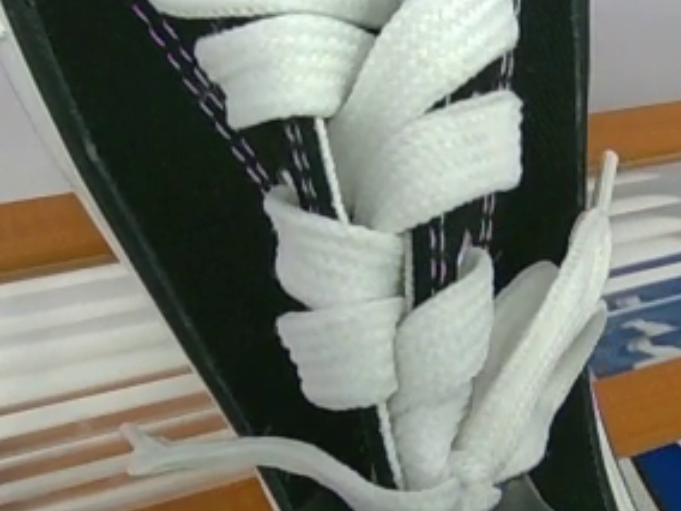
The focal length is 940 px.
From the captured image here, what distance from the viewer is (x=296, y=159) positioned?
0.341 ft

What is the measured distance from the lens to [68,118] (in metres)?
0.108

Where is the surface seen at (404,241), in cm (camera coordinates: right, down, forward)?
(0.7, -0.1, 10.4)

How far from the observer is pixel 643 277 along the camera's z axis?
373mm

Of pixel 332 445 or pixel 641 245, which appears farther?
pixel 641 245

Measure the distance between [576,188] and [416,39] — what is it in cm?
3.3

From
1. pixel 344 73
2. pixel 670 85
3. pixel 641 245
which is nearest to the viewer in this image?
pixel 344 73

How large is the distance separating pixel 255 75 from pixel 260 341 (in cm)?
3.2

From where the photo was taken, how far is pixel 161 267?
11.3 centimetres

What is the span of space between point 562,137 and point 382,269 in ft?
0.102

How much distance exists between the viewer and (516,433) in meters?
0.109

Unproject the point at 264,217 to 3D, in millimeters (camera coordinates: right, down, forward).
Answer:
(-8, -4, 109)

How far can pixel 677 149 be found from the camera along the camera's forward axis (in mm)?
288

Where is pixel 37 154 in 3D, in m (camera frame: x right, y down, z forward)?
(-0.134, -0.044, 0.434)

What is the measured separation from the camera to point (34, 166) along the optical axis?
0.440m

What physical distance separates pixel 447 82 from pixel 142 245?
40 millimetres

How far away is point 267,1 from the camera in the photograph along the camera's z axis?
3.86 inches

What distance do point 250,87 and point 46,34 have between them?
0.90 inches

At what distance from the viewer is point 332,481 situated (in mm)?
105

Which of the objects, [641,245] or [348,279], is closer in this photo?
[348,279]

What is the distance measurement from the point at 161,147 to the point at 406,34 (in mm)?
30

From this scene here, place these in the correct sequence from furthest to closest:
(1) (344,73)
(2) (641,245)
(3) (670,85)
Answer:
(3) (670,85) → (2) (641,245) → (1) (344,73)

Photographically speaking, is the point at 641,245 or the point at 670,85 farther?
the point at 670,85
